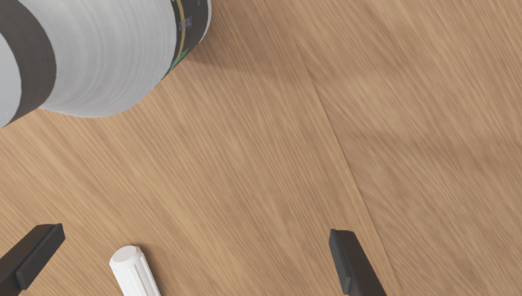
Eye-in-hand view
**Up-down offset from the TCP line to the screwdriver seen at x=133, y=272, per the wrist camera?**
Should be 13.9cm down.

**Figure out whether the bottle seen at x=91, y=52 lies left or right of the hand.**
Pretty sure it's left.

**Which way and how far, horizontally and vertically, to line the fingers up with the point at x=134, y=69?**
Move 1.9cm left and 5.0cm up.

